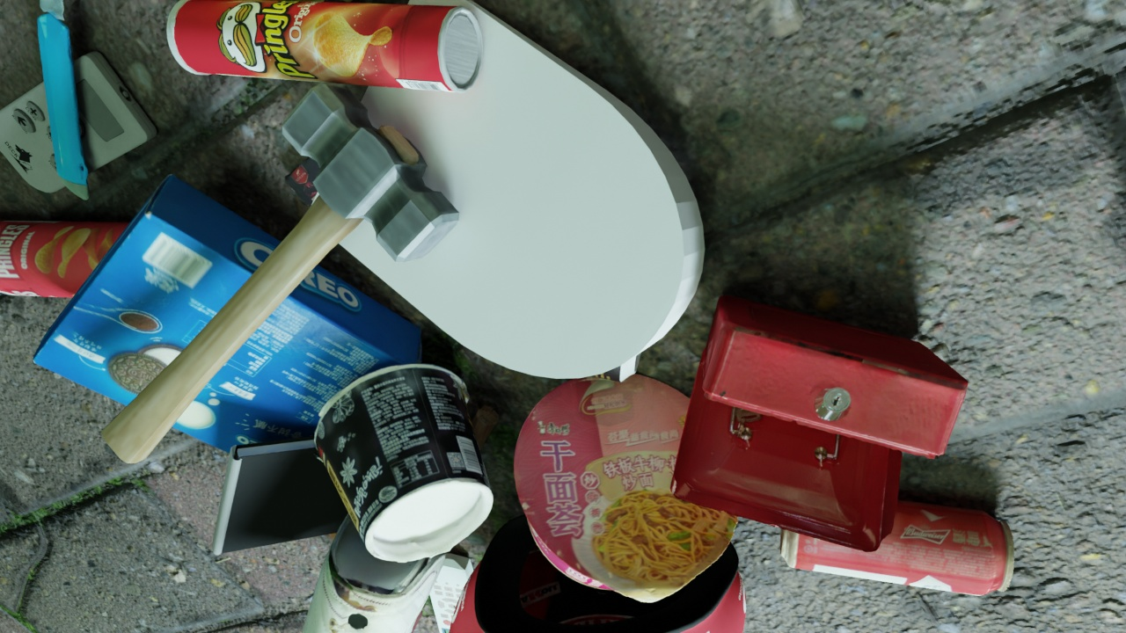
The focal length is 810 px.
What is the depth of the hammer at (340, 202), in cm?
56.1
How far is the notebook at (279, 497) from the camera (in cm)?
76.1
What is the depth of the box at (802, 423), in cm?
55.3
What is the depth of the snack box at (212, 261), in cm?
66.8
